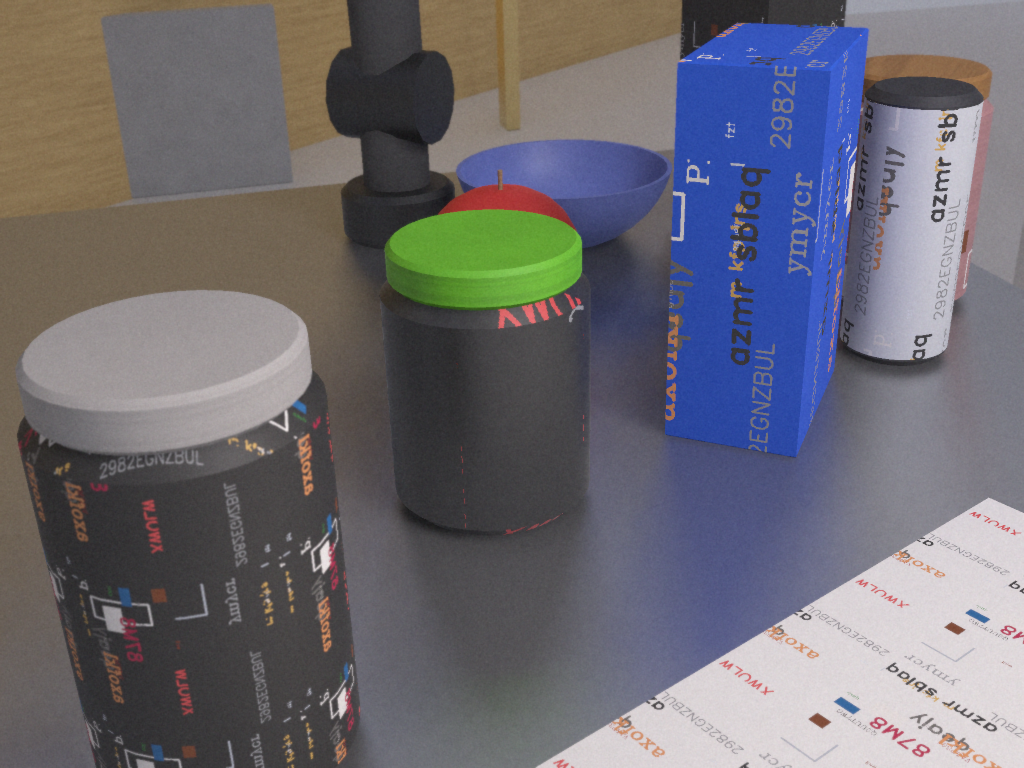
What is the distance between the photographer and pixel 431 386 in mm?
433

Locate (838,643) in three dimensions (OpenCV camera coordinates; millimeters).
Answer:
(110, 87, 397)

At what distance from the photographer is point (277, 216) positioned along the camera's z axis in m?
0.838

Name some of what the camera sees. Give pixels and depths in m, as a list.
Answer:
- box (760, 230): 0.473 m
- bowl (578, 179): 0.825 m

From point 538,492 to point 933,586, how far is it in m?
0.148

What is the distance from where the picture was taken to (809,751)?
0.352 metres

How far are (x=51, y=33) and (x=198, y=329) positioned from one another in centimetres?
278.5

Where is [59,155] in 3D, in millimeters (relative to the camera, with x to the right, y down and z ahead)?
(-1104, -557, 2871)

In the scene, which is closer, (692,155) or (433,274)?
(433,274)

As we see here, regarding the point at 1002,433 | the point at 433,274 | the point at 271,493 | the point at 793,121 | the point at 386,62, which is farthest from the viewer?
the point at 386,62

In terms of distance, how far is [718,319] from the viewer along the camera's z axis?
1.629 ft

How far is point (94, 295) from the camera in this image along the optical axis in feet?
2.322

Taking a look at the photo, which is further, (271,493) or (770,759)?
(770,759)

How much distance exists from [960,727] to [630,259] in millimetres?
426

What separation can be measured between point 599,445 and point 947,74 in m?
0.274

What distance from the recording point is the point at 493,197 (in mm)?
606

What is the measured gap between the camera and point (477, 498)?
0.448m

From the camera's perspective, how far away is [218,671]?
304 millimetres
